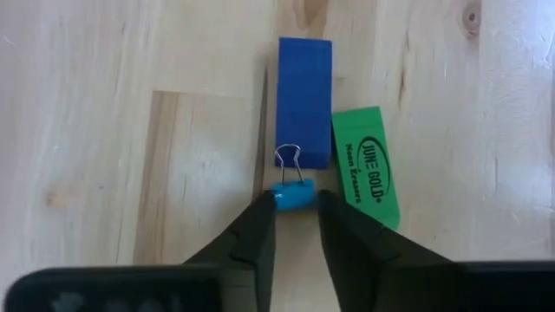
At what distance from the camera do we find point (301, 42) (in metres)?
0.100

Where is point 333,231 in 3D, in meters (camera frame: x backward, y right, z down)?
(-0.087, 0.018, 0.024)

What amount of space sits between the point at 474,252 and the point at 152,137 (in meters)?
0.128

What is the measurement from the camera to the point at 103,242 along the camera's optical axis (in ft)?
0.331

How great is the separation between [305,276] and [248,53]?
8.5cm

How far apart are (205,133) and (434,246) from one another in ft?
0.312

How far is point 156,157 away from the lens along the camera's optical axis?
0.337ft

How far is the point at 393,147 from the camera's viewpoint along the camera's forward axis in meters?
0.106

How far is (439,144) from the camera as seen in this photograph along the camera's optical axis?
107 millimetres

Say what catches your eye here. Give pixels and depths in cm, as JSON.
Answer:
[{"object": "little blue binder clip", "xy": [293, 192], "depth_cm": 10.0}]

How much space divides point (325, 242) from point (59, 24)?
0.124 meters

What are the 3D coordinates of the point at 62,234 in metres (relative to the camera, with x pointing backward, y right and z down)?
(-0.100, -0.077, 0.029)

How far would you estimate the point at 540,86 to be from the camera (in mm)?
109

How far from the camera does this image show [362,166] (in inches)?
3.91

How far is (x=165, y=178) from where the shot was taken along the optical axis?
0.336 feet
